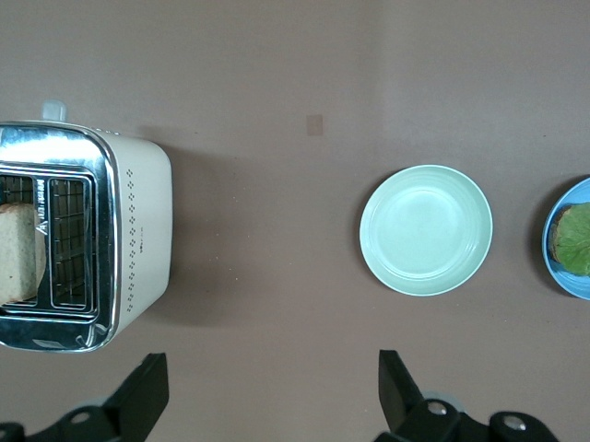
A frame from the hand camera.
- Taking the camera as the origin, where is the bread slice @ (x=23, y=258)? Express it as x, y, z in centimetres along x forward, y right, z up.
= (37.1, -28.8, -3.5)
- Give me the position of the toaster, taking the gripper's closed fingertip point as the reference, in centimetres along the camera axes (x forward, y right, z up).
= (19.7, -19.4, 10.2)
